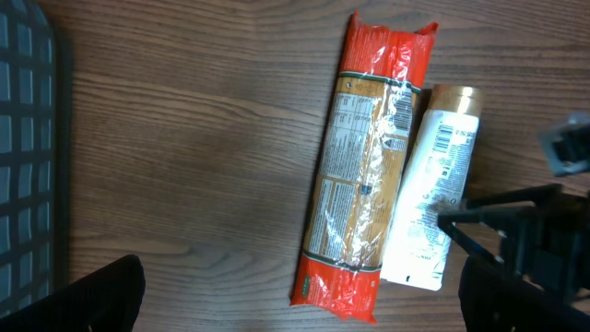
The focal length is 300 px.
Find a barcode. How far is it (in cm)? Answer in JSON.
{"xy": [445, 129], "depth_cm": 27.9}
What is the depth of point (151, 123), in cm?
30.8
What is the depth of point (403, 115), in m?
0.280
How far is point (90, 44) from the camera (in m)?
0.297
